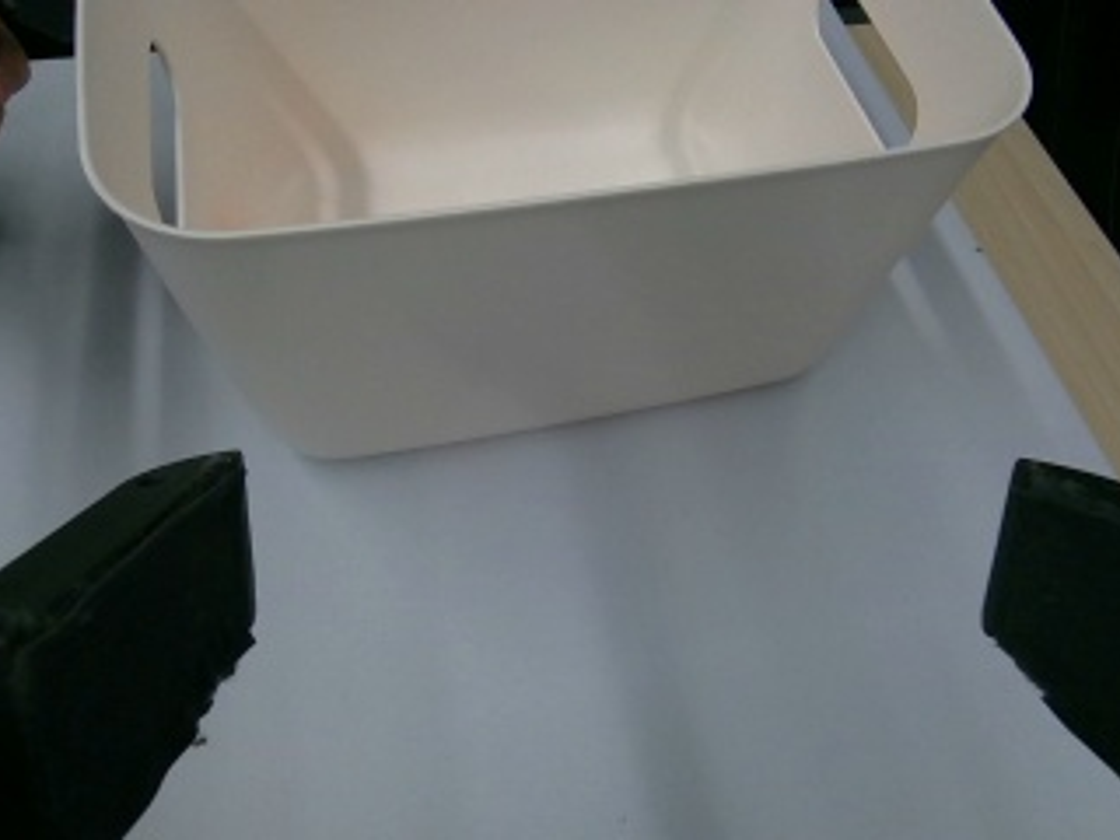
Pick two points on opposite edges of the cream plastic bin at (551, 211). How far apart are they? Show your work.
Actual size ~ 22.5 cm
Opposite edges: (131, 227), (925, 227)
Size in the image = 925 - 131 = 794 px
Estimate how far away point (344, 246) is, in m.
0.183
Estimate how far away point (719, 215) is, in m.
0.205
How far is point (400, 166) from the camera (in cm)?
37.7
